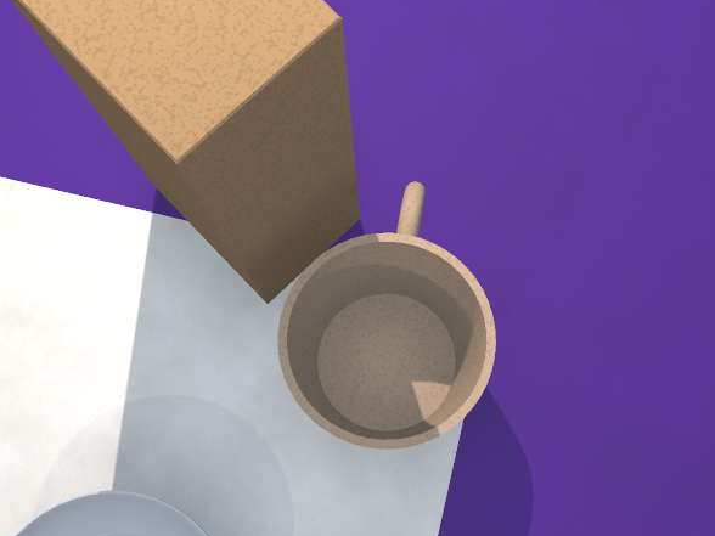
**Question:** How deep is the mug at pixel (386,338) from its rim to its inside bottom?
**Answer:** 8 centimetres.

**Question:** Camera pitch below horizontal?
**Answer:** 77°.

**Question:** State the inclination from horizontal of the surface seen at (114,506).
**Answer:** 49°.

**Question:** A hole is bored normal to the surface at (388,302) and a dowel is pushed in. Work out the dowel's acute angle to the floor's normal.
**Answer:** 0°.

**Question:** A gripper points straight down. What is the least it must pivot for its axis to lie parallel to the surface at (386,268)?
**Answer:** 6°.

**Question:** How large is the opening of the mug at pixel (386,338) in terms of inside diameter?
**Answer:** 9 centimetres.

